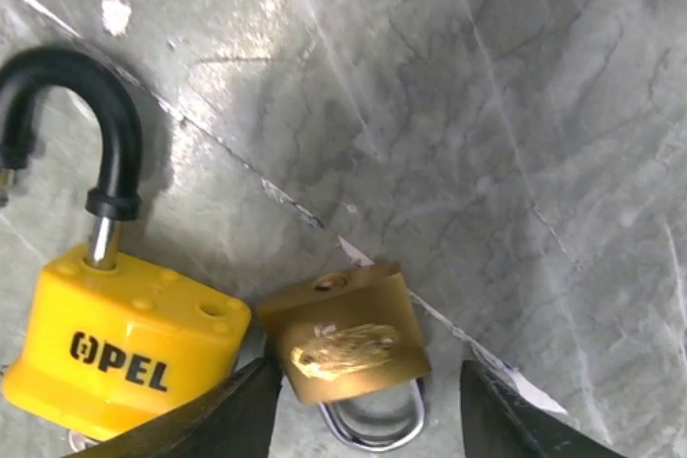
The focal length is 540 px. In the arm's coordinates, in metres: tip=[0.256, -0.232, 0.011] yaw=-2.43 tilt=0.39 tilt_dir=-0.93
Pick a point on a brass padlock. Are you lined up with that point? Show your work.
Brass padlock: at (344, 333)
Where the gripper would land: (368, 369)
Offset right in the image ≈ -0.006 m
Offset up in the image ≈ 0.018 m
Image right, in the arm's axes = (cos(yaw), sin(yaw)) = (cos(-2.43), sin(-2.43)) = (-0.757, -0.653)
Image up, in the arm's axes = (-sin(yaw), cos(yaw)) = (0.653, -0.757)
Move = offset right × image right + offset up × image up = -0.006 × (-0.757, -0.653) + 0.018 × (0.653, -0.757) = (0.016, -0.010) m
New position = tip + move = (0.256, -0.232) + (0.016, -0.010) = (0.272, -0.242) m
Length of the move = √(0.016² + (-0.010)²) = 0.019 m
Lined up (within 0.02 m)? 0.019 < 0.02, so yes
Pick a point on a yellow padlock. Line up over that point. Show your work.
Yellow padlock: at (130, 337)
Where the gripper would land: (368, 369)
Offset right in the image ≈ -0.049 m
Offset up in the image ≈ 0.025 m
Image right, in the arm's axes = (cos(yaw), sin(yaw)) = (cos(-2.43), sin(-2.43)) = (-0.757, -0.653)
Image up, in the arm's axes = (-sin(yaw), cos(yaw)) = (0.653, -0.757)
Move = offset right × image right + offset up × image up = -0.049 × (-0.757, -0.653) + 0.025 × (0.653, -0.757) = (0.053, 0.013) m
New position = tip + move = (0.256, -0.232) + (0.053, 0.013) = (0.309, -0.219) m
Length of the move = √(0.053² + 0.013²) = 0.055 m
Lined up before moving (within 0.02 m)? 0.055 ≥ 0.02, so no
